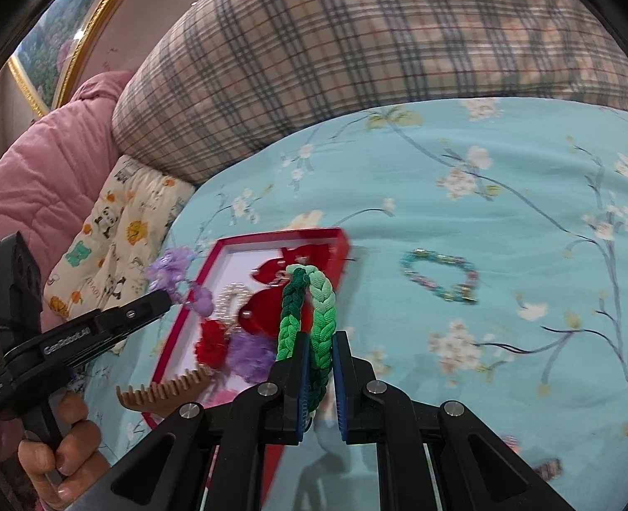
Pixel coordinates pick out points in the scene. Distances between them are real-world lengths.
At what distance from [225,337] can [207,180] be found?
1.438ft

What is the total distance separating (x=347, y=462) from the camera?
0.473 ft

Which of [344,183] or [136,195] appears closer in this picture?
[344,183]

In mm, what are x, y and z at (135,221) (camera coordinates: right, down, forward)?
(-418, -87, 492)

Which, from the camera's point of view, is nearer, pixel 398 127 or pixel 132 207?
pixel 398 127

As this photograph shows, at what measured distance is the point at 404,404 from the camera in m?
0.063

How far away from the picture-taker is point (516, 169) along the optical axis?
202mm

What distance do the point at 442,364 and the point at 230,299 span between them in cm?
25.4

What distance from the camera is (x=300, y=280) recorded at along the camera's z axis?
0.437 ft

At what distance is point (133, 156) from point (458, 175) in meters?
0.727

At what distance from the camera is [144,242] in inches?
19.36

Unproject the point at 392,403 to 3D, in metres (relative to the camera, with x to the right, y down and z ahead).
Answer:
(0.023, 0.044, 0.064)

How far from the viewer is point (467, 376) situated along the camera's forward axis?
0.493ft

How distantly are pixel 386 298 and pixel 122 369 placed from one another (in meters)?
0.484

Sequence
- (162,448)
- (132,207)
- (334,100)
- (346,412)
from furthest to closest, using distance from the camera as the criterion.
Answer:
(132,207) > (334,100) > (346,412) > (162,448)

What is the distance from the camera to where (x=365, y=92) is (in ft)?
1.086

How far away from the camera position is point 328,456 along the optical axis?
153mm

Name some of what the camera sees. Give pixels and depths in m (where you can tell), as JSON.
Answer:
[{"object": "green braided band", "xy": [309, 308]}, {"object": "tan comb", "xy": [164, 389], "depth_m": 0.215}, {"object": "beaded bracelet", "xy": [442, 275]}, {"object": "purple tie", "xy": [180, 279]}]
